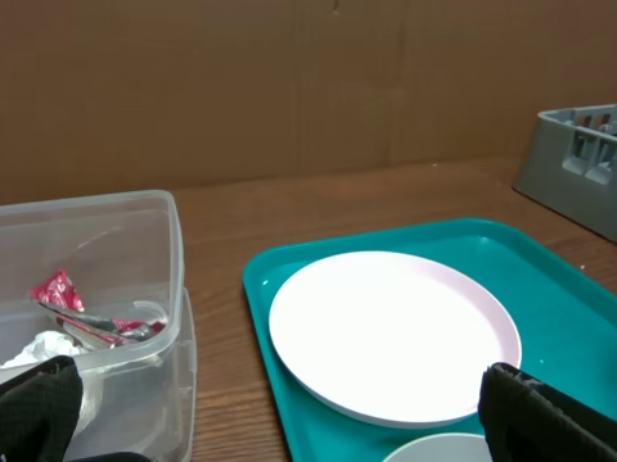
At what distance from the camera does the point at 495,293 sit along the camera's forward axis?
15.44 inches

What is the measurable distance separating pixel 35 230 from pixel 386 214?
38.0cm

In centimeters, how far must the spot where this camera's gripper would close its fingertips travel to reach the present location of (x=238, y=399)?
21.4

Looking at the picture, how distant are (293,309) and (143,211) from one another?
0.147 m

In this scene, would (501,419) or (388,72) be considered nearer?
(501,419)

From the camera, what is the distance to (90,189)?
561 millimetres

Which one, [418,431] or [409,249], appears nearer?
[418,431]

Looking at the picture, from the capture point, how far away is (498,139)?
70.4 centimetres

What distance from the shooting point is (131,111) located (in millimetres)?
527

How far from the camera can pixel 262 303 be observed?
0.372 metres

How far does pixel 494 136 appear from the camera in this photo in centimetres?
69.9

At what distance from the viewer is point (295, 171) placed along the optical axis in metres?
0.633

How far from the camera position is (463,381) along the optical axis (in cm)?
29.8

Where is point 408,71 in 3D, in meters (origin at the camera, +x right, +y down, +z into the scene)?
(0.141, -0.228, 0.605)

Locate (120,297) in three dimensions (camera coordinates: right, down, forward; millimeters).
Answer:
(-168, 59, 362)

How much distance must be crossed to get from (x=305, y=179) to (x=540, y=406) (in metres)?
0.562

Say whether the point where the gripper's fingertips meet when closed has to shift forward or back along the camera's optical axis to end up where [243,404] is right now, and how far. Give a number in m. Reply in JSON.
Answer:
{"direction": "forward", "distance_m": 0.188}

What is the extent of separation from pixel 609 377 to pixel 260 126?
468mm

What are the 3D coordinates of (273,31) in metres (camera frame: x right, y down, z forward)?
(-0.045, -0.254, 0.527)

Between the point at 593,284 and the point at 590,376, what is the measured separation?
0.105m

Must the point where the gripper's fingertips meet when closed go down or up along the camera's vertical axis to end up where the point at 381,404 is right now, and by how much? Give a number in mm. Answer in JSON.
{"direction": "down", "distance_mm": 82}

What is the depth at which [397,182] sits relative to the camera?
62.0cm

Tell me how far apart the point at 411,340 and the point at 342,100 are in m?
0.381

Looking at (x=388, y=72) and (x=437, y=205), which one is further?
(x=388, y=72)

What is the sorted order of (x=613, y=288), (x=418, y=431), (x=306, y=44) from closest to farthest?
(x=418, y=431) → (x=613, y=288) → (x=306, y=44)

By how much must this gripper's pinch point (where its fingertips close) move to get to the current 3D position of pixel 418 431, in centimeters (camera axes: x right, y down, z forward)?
(7.7, 9.4, 17.5)

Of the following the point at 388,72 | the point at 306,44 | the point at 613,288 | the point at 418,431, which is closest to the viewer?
the point at 418,431
